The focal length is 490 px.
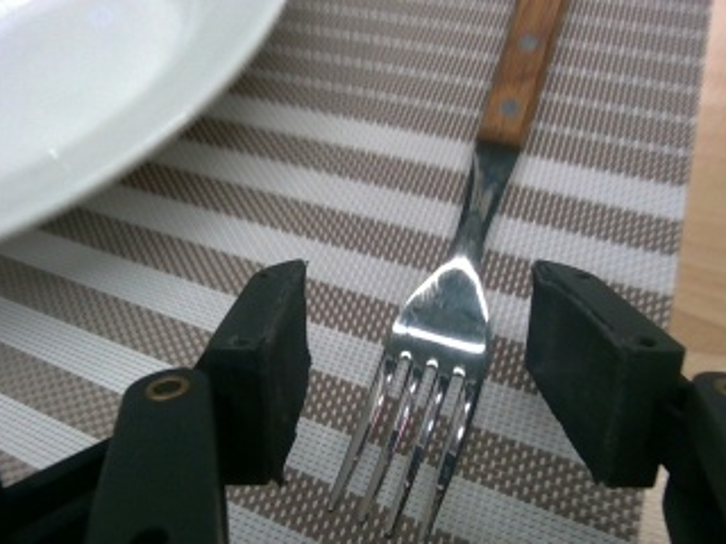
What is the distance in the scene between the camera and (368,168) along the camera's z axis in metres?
0.144

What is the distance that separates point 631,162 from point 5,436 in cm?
17.6

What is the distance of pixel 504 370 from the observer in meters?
0.100

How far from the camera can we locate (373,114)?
15.3 cm

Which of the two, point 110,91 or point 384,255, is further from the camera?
point 110,91

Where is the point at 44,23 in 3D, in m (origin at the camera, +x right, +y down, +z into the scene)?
(-0.121, -0.094, 0.189)

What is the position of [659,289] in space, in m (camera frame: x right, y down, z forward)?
(0.071, 0.004, 0.116)

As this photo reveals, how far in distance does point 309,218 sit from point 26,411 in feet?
0.282

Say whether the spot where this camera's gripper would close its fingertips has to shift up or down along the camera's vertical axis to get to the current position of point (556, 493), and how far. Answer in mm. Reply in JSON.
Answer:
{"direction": "down", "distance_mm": 39}

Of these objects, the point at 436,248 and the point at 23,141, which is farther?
the point at 23,141

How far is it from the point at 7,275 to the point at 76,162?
40mm

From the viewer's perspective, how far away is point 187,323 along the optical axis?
0.129 meters

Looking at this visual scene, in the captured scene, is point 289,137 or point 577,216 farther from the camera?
point 289,137

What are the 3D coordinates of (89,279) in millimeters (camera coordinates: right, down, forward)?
(-76, 2, 139)

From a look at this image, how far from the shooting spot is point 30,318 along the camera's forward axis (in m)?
0.136

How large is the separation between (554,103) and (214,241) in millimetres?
108

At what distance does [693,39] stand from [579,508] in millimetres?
144

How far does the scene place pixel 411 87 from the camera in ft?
0.513

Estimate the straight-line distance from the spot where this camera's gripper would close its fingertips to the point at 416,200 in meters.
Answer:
0.036

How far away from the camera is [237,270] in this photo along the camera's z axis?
0.134 m

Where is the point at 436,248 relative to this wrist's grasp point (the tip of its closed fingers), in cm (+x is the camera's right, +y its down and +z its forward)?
(0.8, -1.3, 1.7)

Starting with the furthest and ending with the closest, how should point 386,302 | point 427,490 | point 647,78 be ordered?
point 647,78, point 386,302, point 427,490

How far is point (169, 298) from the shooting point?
0.133m

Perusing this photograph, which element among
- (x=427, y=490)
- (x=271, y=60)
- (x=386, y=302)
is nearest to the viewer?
(x=427, y=490)

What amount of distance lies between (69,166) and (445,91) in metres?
0.111

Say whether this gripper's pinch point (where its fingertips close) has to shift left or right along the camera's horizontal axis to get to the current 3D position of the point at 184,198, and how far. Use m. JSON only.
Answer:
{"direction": "left", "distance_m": 0.065}

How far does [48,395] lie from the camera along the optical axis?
4.91 inches
